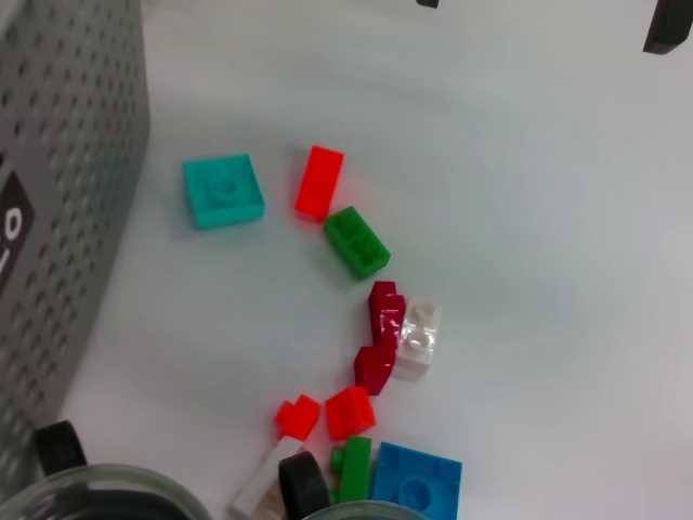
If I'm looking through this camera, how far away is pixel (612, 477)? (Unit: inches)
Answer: ~10.5 inches
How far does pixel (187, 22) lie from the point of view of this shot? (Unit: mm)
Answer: ~369 millimetres
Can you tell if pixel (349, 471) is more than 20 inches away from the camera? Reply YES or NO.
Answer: NO
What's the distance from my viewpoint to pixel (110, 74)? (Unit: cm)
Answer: ~23.0 centimetres
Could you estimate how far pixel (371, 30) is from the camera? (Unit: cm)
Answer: ~39.1 centimetres
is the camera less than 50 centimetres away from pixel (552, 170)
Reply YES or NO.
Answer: YES
